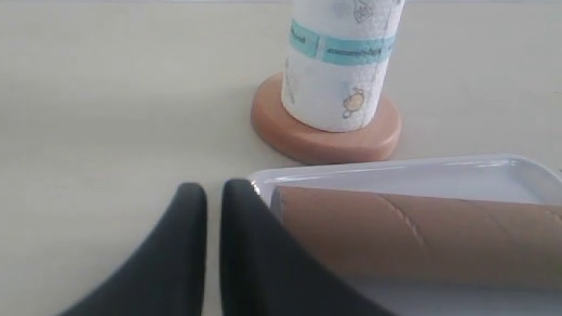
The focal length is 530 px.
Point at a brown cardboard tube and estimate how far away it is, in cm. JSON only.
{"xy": [363, 234], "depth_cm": 30.4}
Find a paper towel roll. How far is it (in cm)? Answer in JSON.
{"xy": [349, 0], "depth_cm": 35.9}
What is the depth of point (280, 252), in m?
0.085
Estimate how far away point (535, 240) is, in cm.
31.1
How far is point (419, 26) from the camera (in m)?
0.673
